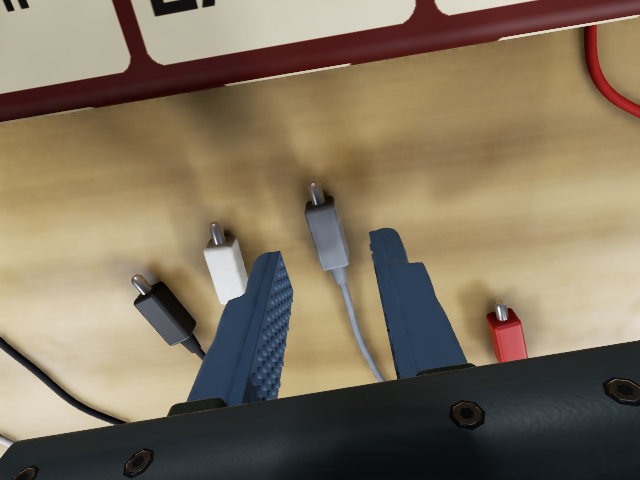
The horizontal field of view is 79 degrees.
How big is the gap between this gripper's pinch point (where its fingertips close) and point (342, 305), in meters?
0.049

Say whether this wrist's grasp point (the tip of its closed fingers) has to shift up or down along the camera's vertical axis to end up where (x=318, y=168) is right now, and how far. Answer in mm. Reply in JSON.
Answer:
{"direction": "up", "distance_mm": 39}

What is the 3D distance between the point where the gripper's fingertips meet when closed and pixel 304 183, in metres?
0.038

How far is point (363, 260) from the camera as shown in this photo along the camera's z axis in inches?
7.20

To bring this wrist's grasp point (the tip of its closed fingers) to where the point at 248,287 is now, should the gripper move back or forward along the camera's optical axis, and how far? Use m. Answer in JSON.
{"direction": "back", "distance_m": 0.022}

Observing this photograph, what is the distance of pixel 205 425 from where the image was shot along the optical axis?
0.064m

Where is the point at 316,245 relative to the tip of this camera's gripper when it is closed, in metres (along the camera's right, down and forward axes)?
(-0.005, -0.007, 0.013)

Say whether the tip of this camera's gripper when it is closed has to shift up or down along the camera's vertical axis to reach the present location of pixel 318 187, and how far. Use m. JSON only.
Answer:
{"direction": "up", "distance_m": 0.030}

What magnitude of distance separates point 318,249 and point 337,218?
0.016m

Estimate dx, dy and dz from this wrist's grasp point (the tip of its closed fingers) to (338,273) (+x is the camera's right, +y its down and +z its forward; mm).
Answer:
(5, 6, 22)

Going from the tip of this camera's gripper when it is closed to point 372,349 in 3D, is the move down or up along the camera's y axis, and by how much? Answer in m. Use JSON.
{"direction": "down", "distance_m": 0.049}

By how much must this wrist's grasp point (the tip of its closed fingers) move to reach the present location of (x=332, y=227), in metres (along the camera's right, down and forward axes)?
(0.001, -0.014, 0.009)

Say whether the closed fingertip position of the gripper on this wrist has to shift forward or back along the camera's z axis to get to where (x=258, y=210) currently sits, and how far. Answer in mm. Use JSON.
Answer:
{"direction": "forward", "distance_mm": 20}

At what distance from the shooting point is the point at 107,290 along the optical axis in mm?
194

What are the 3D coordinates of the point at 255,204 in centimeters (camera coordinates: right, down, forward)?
(-2.8, -1.6, 17.2)

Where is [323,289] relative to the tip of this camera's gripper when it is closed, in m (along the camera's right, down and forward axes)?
(-0.002, 0.015, 0.038)

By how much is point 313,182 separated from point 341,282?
48 millimetres

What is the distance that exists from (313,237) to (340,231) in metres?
0.012

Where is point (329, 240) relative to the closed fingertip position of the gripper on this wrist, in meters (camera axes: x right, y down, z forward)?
(0.000, -0.009, 0.012)

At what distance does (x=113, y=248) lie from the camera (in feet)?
0.600
